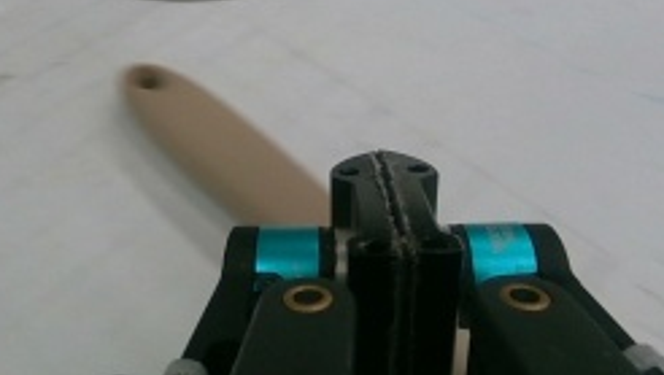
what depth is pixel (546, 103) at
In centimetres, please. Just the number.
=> 19.2
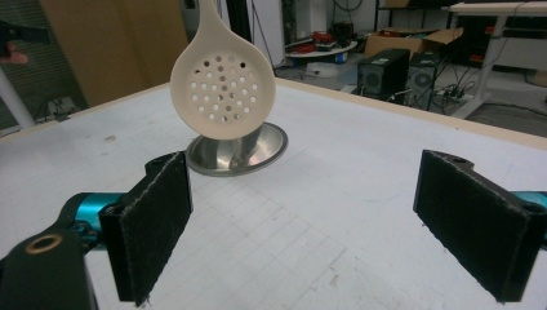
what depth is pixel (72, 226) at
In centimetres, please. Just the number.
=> 6.7
